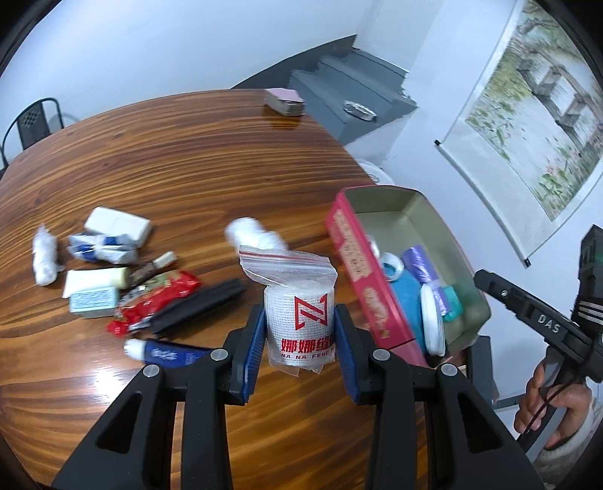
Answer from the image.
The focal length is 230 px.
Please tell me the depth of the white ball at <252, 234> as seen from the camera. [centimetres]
24.1 cm.
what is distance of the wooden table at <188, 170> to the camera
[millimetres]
323 mm.
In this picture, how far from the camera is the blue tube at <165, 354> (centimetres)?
16.4 cm.
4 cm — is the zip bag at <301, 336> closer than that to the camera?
No.
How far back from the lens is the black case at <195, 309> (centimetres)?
18.8 cm.
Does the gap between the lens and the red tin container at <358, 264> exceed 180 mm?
Yes.
